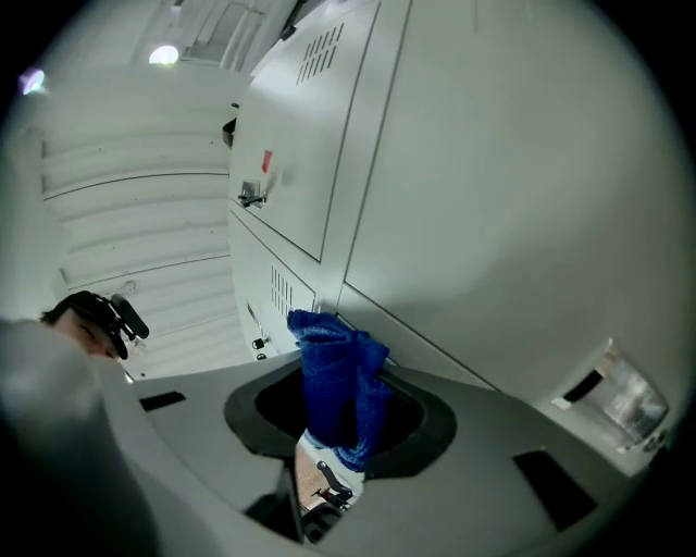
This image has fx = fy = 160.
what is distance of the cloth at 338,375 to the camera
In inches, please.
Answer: 3.1 inches
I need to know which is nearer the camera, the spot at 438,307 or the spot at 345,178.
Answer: the spot at 438,307
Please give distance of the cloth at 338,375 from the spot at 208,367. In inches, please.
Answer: 105.7 inches
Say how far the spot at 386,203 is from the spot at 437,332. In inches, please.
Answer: 3.0 inches
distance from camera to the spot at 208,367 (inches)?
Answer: 64.2 inches
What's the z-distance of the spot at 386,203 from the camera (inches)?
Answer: 3.4 inches
